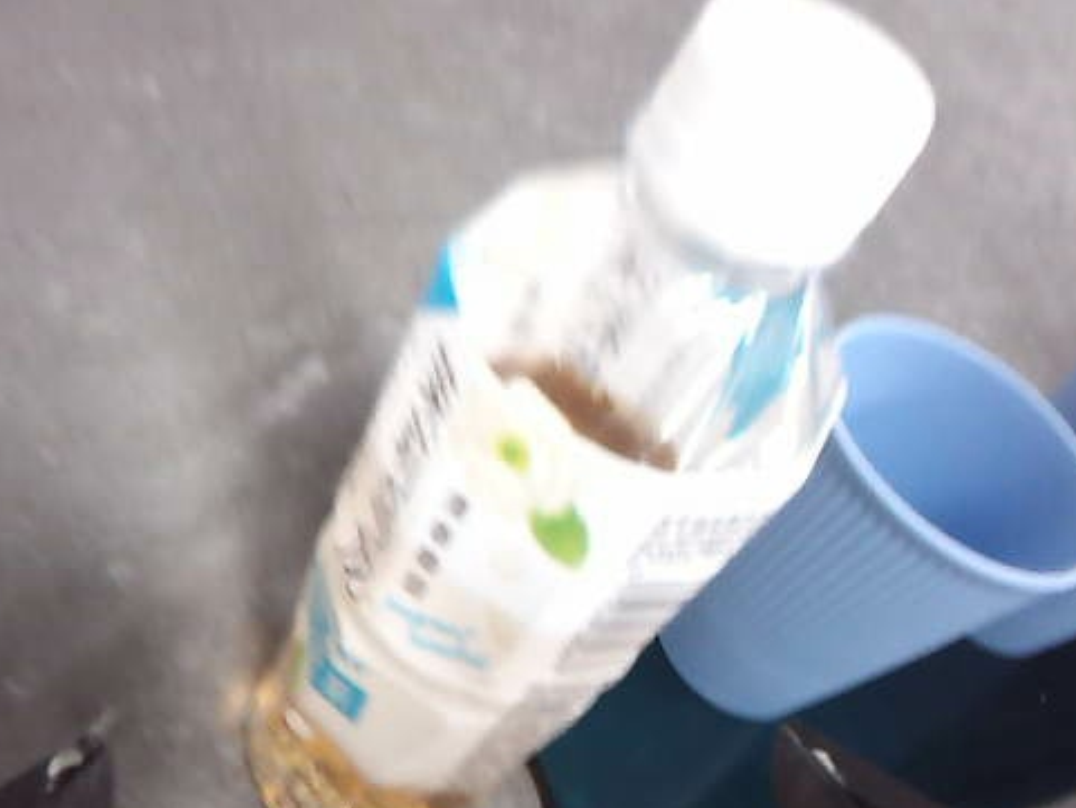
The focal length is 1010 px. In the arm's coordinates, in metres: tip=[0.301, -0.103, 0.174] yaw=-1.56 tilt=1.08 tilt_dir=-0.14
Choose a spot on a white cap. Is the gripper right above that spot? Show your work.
White cap: at (784, 121)
Spot straight below the gripper: below the image
Offset right in the image ≈ 0.019 m
Offset up in the image ≈ 0.046 m
Image right, in the arm's axes = (cos(yaw), sin(yaw)) = (cos(-1.56), sin(-1.56)) = (0.011, -1.000)
Image up, in the arm's axes = (-sin(yaw), cos(yaw)) = (1.000, 0.011)
Move = offset right · image right + offset up · image up = 0.019 · (0.011, -1.000) + 0.046 · (1.000, 0.011) = (0.046, -0.018) m
New position = tip + move = (0.301, -0.103) + (0.046, -0.018) = (0.347, -0.121) m
Distance to move = √(0.046² + (-0.018)²) = 0.049 m
Lined up (within 0.02 m)? 0.049 ≥ 0.02, so no
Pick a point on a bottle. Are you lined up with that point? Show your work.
Bottle: at (611, 392)
Spot straight below the gripper: below the image
Offset right in the image ≈ 0.015 m
Offset up in the image ≈ 0.045 m
Image right, in the arm's axes = (cos(yaw), sin(yaw)) = (cos(-1.56), sin(-1.56)) = (0.011, -1.000)
Image up, in the arm's axes = (-sin(yaw), cos(yaw)) = (1.000, 0.011)
Move = offset right · image right + offset up · image up = 0.015 · (0.011, -1.000) + 0.045 · (1.000, 0.011) = (0.045, -0.015) m
New position = tip + move = (0.301, -0.103) + (0.045, -0.015) = (0.346, -0.118) m
Distance to move = √(0.045² + (-0.015)²) = 0.047 m
Lined up (within 0.02 m)? 0.047 ≥ 0.02, so no
